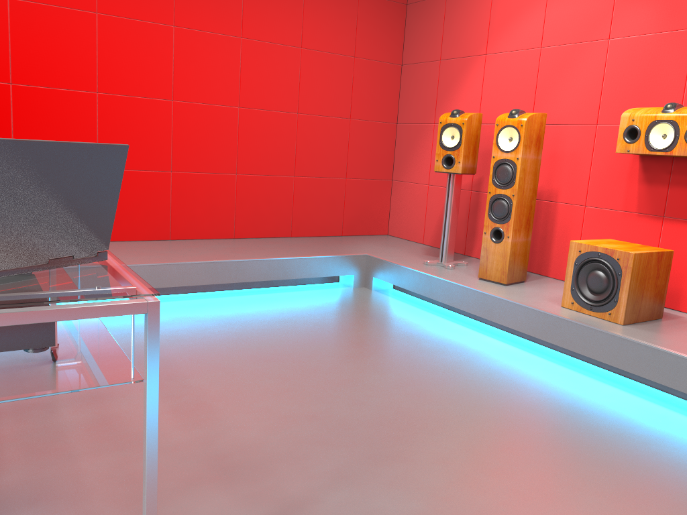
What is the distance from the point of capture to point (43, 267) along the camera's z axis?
4.20ft

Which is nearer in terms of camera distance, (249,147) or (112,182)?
(112,182)

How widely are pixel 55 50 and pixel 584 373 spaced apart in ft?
11.9

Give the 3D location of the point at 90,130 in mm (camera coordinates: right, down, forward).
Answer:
(-1678, -844, 3951)

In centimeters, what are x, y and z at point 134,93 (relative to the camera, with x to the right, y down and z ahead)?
(-142, -112, 406)

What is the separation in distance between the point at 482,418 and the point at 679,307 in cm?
163

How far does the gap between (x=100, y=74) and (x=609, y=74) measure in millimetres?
3210

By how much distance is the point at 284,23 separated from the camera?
454 cm

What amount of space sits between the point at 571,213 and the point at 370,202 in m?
1.92

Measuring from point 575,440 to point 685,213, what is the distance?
168cm

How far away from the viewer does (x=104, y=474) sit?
1.77 metres

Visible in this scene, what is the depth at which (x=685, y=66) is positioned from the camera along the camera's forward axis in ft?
10.4

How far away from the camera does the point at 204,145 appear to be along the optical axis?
4.39 metres

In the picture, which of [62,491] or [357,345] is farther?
[357,345]

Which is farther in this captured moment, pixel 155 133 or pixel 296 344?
pixel 155 133

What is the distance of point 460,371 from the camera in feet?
9.28

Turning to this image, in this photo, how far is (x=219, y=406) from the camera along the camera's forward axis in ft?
7.47

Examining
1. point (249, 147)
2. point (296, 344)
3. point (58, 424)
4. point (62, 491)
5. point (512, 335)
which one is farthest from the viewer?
point (249, 147)

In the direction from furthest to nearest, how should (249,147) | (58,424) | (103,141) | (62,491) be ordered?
(249,147) → (103,141) → (58,424) → (62,491)

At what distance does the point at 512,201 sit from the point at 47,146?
2.84 metres

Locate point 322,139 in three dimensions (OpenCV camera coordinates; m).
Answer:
(-0.17, -0.98, 4.90)

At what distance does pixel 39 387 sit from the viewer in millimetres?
1211

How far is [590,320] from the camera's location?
2.95 meters
